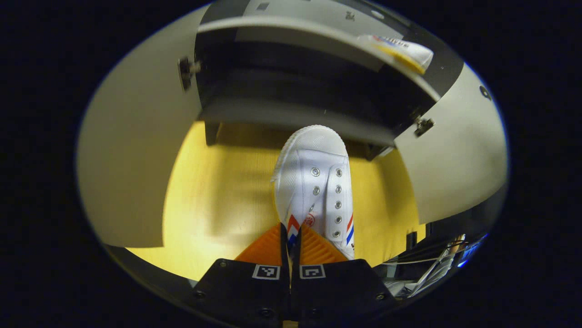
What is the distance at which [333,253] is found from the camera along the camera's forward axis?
83mm

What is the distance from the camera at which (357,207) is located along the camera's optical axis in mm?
317

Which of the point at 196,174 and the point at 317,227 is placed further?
the point at 196,174

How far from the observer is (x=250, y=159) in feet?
0.951

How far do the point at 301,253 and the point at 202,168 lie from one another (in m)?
0.252

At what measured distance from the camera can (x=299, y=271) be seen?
0.199 feet

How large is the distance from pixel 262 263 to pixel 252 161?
239mm

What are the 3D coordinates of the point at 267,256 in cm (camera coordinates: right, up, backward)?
(-1.6, -7.1, -8.0)

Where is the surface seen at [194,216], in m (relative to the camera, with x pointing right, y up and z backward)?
(-0.177, -0.107, -0.206)

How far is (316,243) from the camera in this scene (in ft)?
0.328

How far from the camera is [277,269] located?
62 mm

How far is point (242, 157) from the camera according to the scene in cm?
28.6

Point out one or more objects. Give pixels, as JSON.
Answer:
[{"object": "yellow floor mat", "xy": [218, 200]}, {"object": "small packet", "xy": [400, 47]}]

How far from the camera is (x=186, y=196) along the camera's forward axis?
0.708ft

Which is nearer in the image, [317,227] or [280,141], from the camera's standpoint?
[317,227]

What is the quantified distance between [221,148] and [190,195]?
0.127m

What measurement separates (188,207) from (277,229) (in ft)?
0.655
